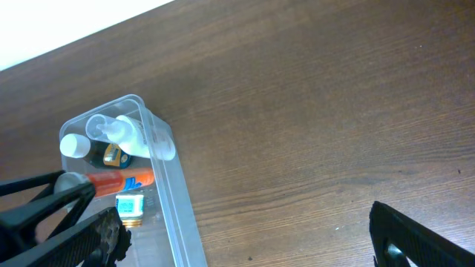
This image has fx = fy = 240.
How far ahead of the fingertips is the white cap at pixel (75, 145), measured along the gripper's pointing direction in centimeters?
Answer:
19.9 cm.
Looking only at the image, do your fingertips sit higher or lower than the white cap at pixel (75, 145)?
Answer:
Lower.
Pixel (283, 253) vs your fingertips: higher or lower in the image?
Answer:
Lower.
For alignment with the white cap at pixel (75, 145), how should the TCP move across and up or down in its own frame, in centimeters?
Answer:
20.7 cm left, then 7.2 cm down.
